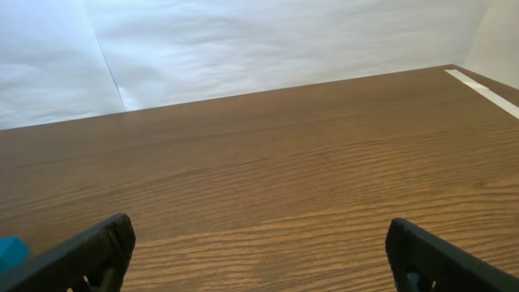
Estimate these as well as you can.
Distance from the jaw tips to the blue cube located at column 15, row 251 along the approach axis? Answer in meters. 0.091
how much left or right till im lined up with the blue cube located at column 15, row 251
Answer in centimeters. left: 27.2
